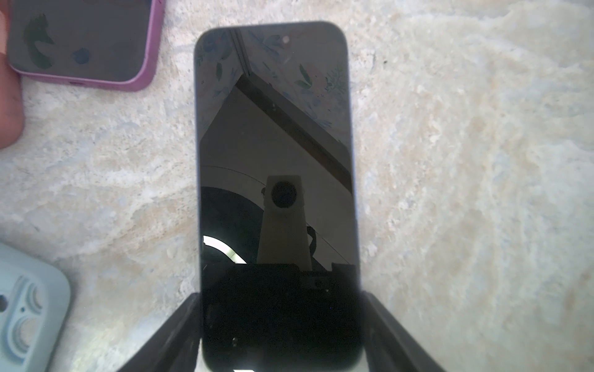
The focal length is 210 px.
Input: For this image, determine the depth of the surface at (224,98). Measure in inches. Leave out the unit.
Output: 3.9
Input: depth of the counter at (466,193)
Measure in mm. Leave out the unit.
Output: 101
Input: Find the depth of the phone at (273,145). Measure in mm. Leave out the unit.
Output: 97
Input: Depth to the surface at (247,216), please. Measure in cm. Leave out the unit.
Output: 9.5
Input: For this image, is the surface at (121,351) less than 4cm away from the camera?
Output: No.
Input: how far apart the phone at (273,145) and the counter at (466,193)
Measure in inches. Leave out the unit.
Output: 3.8
